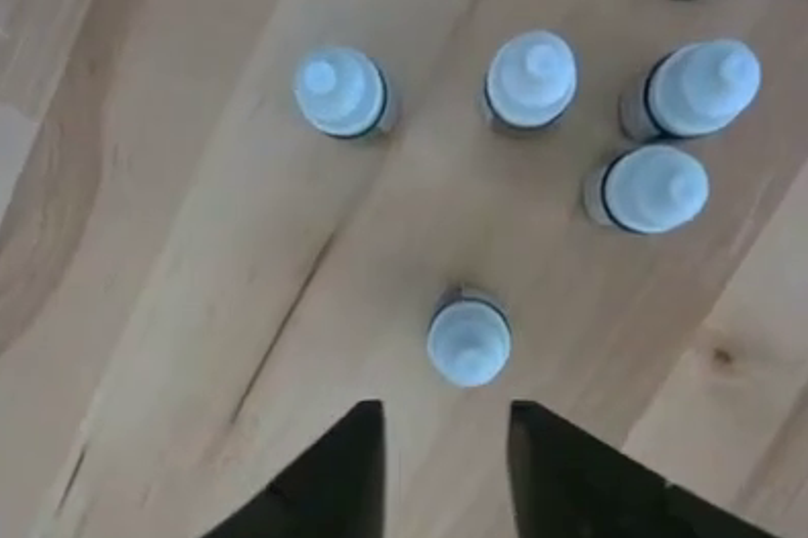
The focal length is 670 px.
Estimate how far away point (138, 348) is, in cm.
18.5
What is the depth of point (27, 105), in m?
0.18
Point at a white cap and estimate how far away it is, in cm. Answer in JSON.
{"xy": [532, 68], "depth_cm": 12.5}
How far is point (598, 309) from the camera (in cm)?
17.1
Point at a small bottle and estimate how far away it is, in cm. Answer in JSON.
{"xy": [696, 91], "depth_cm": 12.3}
